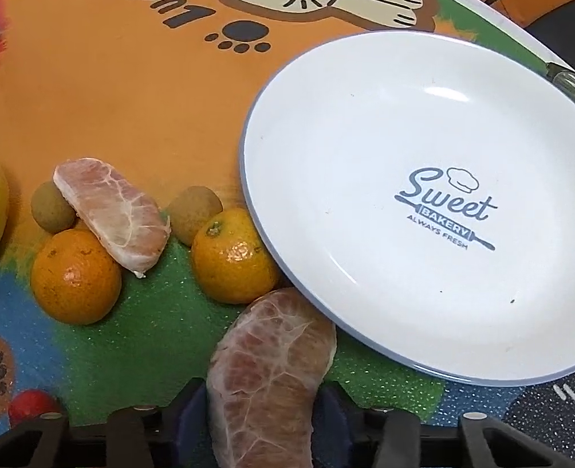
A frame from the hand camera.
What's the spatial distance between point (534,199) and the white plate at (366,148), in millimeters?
97 mm or so.
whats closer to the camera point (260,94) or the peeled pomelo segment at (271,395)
The closer one is the peeled pomelo segment at (271,395).
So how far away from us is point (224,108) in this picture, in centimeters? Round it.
26 cm, roughly.
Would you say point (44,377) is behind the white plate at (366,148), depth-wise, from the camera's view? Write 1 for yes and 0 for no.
0
